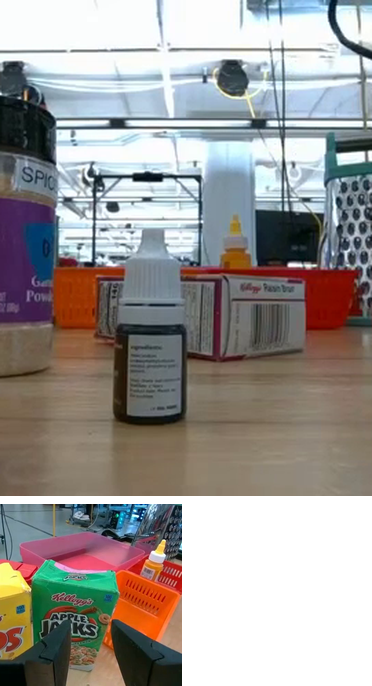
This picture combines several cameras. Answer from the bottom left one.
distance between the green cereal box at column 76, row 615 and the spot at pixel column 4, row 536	283.8 cm.
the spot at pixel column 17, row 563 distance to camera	22.5 cm.
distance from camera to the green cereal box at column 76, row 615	14.6 cm.
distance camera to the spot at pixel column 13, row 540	257.6 cm.
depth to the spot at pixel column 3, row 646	13.0 cm.
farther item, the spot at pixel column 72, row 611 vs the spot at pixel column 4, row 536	The spot at pixel column 4, row 536.
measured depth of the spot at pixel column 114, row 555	47.5 cm.
